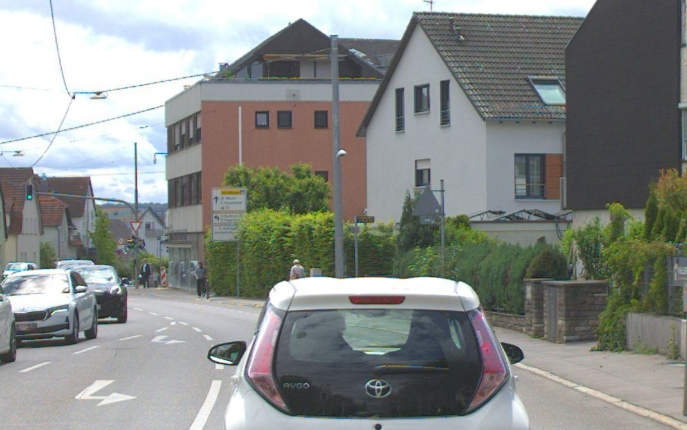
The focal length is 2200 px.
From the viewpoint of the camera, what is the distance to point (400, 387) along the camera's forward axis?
10892mm

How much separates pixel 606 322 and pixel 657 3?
15709mm

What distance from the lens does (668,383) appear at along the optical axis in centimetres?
2781

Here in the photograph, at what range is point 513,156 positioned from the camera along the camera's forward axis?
79406 millimetres

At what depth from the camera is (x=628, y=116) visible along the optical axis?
56.1 meters

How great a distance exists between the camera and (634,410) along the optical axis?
78.9ft

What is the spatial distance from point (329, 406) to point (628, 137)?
46.0 meters

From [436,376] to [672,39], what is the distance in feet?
146

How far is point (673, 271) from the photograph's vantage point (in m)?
33.0

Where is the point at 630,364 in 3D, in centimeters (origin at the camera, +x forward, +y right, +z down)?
(3276, 427, 220)

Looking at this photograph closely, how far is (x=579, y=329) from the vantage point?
41.2m

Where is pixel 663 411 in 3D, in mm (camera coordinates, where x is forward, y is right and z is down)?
(23385, 3408, 2071)

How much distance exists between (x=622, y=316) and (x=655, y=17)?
1981 cm

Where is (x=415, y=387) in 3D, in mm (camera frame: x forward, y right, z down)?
(10892, 359, 846)

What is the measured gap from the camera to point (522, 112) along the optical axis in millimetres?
79611

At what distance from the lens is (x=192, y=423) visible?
825 inches

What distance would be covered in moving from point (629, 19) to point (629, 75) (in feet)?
4.62

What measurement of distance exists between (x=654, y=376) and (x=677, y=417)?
22.4 ft
